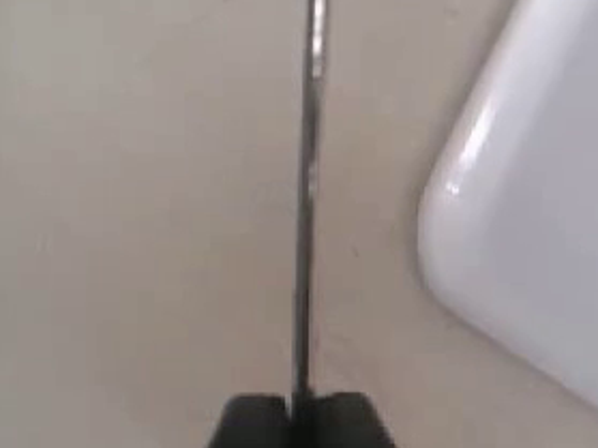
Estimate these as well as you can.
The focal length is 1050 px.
| point <352, 371> vs point <84, 63> farther | point <84, 63> |
| point <496, 376> depth estimate (millimeters) | 284 |
| estimated depth of point <16, 419> (millimeters) | 510 |
| point <123, 33> z distance from camera (millimeters) | 557 |
| depth to point <80, 299> (millimeters) | 496 |
| point <93, 176> depth value (millimeters) | 528 |
